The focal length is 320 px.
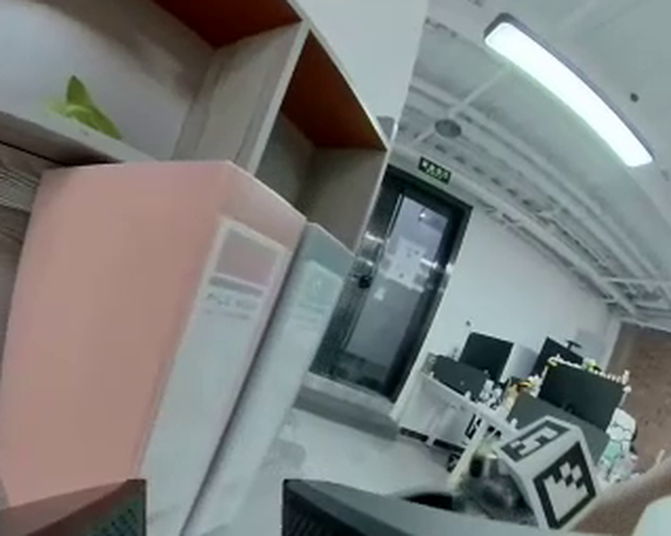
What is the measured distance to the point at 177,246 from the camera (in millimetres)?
109

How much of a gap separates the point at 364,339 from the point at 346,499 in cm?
361.4

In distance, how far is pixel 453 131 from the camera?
2.401 m

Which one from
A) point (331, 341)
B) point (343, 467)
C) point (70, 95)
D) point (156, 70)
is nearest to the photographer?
point (70, 95)

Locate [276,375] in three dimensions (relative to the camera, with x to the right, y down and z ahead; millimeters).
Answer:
(-30, 58, 166)

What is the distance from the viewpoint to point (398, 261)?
3720 millimetres

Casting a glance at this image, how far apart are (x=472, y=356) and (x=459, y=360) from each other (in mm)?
177

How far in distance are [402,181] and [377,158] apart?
340.6 cm

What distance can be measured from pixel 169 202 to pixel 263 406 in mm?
121

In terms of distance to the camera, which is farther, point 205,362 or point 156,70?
point 156,70

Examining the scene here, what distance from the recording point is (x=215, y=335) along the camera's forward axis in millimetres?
118

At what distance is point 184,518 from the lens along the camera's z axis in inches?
5.13

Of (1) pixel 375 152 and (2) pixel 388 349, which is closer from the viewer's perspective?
(1) pixel 375 152

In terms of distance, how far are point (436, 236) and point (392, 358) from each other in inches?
57.40

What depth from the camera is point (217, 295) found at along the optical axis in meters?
0.114

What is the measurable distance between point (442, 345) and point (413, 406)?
77.6 cm

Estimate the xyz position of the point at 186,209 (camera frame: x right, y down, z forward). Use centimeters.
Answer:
(-5.4, -2.4, 11.1)

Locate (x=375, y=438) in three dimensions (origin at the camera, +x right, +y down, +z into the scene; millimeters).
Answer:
(502, 1708, 3107)

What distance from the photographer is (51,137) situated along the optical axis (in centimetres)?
14.3

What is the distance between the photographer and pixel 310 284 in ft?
0.556

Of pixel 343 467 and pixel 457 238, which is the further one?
pixel 457 238

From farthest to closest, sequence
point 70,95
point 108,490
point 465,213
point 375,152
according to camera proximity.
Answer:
point 465,213, point 375,152, point 70,95, point 108,490

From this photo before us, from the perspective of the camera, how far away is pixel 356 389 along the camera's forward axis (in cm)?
354.3
